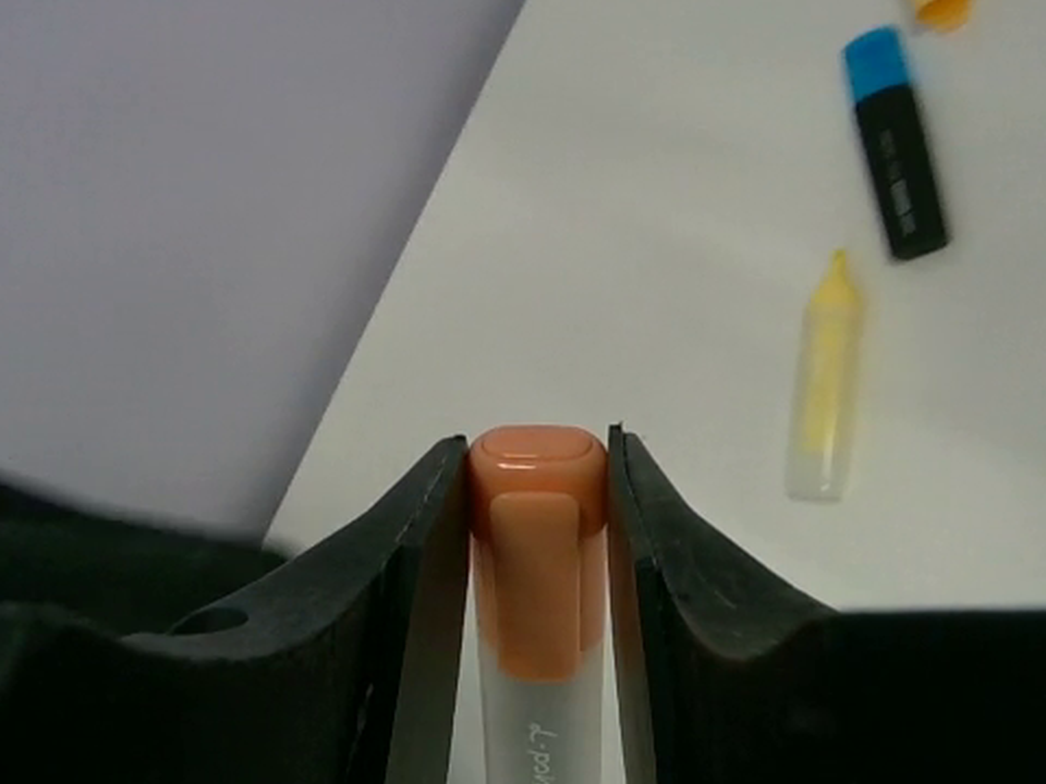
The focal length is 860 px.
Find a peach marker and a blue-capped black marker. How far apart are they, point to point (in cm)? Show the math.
Peach marker: at (534, 473), depth: about 13.7 cm
Blue-capped black marker: at (879, 77), depth: about 36.0 cm
Offset in the image plane: about 18.9 cm
Depth offset = 36.0 - 13.7 = 22.3 cm
Total distance = sqrt(offset in the image plane^2 + depth offset^2) = sqrt(18.9^2 + 22.3^2) = 29.2 cm
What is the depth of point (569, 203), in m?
0.49
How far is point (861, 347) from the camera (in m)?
0.34
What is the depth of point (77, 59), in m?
0.46
